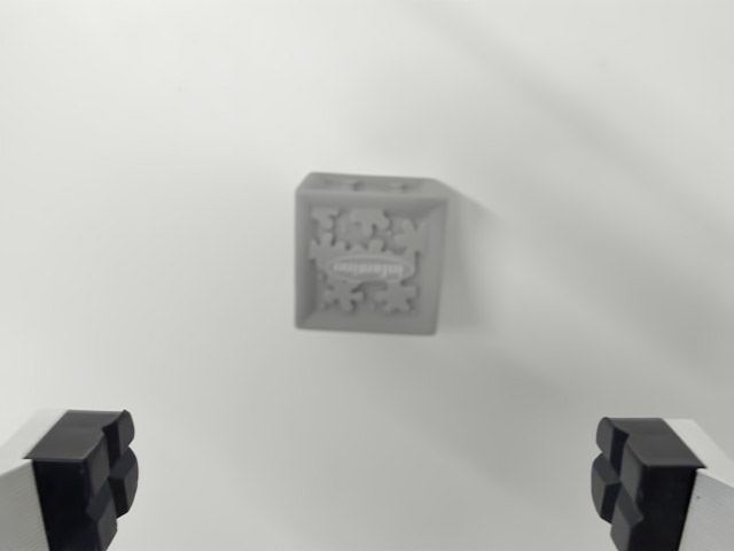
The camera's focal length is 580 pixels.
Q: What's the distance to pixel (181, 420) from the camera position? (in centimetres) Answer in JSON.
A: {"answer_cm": 28.0}
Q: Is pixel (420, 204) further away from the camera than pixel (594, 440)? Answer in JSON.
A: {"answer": false}
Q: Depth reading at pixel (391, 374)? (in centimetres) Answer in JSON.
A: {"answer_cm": 27.5}
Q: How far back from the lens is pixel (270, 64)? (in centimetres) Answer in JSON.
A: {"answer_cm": 23.6}
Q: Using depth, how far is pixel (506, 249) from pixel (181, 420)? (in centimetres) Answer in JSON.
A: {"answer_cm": 17.3}
